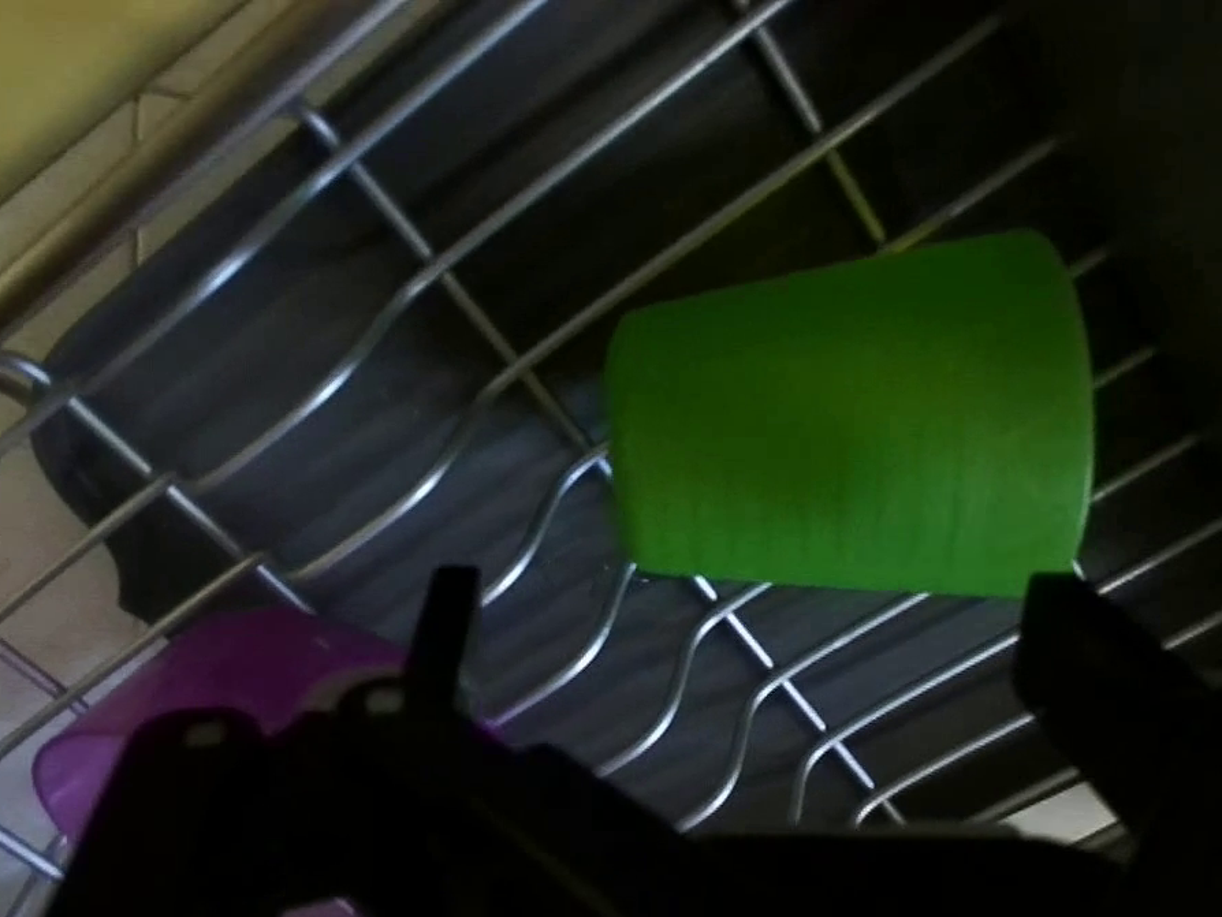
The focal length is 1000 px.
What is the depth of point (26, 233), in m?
0.276
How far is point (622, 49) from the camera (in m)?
0.218
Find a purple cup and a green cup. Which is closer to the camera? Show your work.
Purple cup: pixel (271, 660), depth: about 22.8 cm
Green cup: pixel (854, 407), depth: about 18.2 cm
Compare the depths: 18.2 < 22.8
Closer: green cup
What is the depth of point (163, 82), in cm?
25.7
